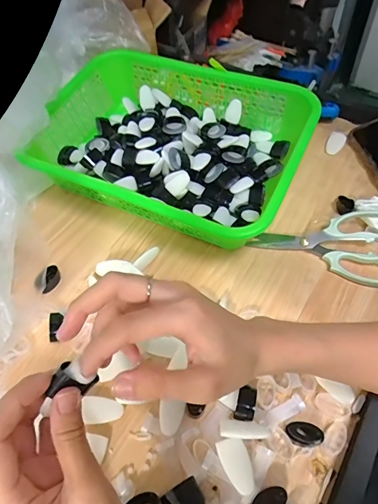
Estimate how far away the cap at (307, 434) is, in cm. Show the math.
Opposite edges: (285, 432), (324, 437)
True size ≈ 3.6 cm
Size in pixels = √((324 - 285)² + (437 - 432)²) = 39 px
Focal length ≈ 380 px
Distance = focal length · true size / size in pixels = 380 · 3.6 / 39 = 35.1 cm
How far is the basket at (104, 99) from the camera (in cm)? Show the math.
Opposite edges: (49, 102), (288, 191)
True size ≈ 35.9 cm
Size in pixels = √((288 - 49)² + (191 - 102)²) = 255 px
Distance = focal length · true size / size in pixels = 380 · 35.9 / 255 = 53.5 cm
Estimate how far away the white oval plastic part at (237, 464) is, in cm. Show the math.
Opposite edges: (228, 438), (247, 496)
True size ≈ 5.4 cm
Size in pixels = √((247 - 228)² + (496 - 438)²) = 61 px
Distance = focal length · true size / size in pixels = 380 · 5.4 / 61 = 33.6 cm
